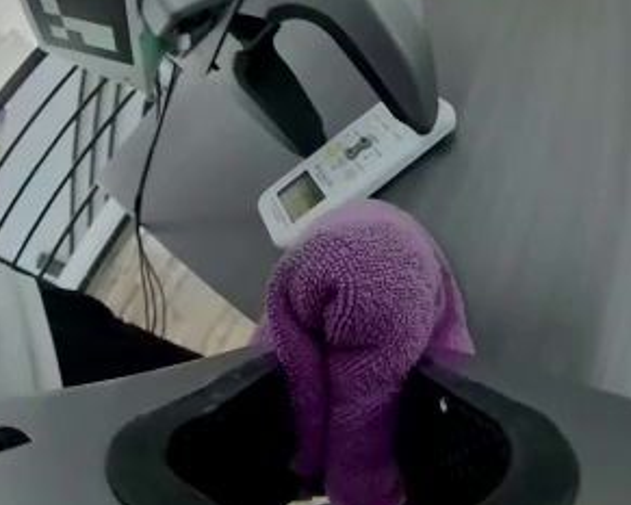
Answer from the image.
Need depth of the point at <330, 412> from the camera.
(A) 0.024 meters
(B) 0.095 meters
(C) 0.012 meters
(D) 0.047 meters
B
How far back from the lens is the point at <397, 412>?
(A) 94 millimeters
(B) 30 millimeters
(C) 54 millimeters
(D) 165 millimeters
A
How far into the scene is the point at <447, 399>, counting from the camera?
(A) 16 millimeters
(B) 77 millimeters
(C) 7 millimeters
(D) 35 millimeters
B
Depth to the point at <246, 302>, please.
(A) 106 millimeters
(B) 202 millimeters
B
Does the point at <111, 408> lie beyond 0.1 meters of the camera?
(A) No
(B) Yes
A
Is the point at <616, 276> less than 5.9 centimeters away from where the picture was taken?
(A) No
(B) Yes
A
